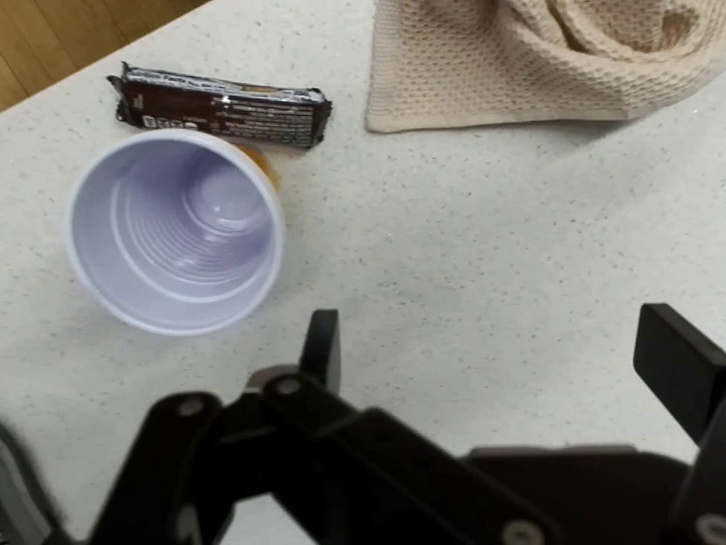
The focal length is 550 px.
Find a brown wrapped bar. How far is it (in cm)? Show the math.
Location: (221, 110)
Edge pixels: (118, 93), (327, 121)
Apparent span = √((327 − 118)² + (121 − 93)²) = 211 px
Actual span ≈ 12.3 cm
Distance from the camera = focal length × actual span / apparent span = 550 × 12.3 / 211 = 32.1 cm
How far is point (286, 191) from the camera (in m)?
0.37
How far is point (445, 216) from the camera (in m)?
0.38
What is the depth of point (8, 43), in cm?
104.4
